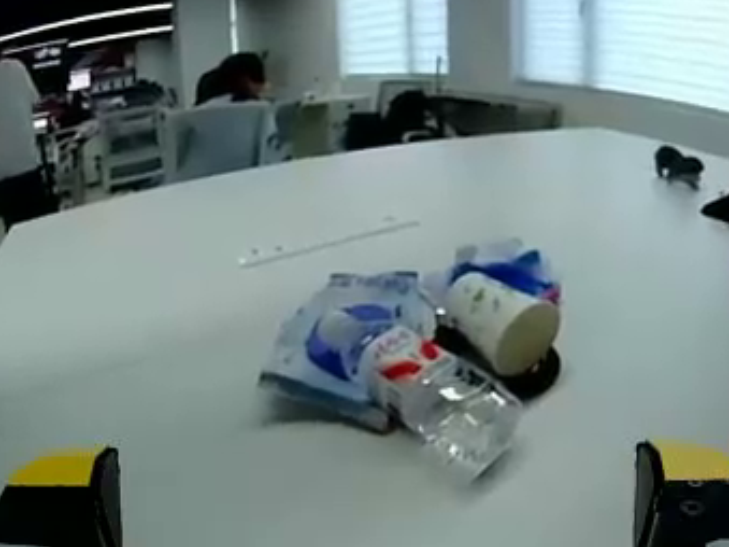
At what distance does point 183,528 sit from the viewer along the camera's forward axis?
240mm

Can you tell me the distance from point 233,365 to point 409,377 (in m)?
0.184

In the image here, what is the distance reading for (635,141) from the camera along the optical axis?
1582mm

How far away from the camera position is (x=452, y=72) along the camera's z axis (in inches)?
127.74

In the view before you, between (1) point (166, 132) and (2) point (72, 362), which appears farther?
(1) point (166, 132)

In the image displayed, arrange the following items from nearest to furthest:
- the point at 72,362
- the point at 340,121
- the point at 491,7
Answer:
the point at 72,362 < the point at 491,7 < the point at 340,121

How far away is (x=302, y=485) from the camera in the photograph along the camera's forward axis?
279 mm

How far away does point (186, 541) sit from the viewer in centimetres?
23.1

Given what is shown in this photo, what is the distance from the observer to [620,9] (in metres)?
1.952

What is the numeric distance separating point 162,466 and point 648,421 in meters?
0.374

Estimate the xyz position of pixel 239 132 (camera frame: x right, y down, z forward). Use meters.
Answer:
(-0.502, -0.565, 1.727)

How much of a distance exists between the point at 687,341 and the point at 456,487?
30.7cm

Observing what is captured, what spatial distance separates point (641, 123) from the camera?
2095 millimetres

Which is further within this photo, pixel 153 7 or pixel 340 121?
pixel 153 7

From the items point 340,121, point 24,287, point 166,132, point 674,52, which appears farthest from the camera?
point 340,121

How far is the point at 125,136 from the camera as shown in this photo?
2.915 m

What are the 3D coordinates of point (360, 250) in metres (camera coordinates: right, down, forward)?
(-0.006, -0.031, 0.633)

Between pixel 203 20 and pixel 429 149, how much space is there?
507.9cm

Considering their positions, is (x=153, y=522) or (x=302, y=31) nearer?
(x=153, y=522)

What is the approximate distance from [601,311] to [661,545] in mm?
443

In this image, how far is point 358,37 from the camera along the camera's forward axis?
13.723 ft

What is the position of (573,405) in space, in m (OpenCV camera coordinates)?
(0.168, 0.108, 0.331)

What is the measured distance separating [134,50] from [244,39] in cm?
175.4
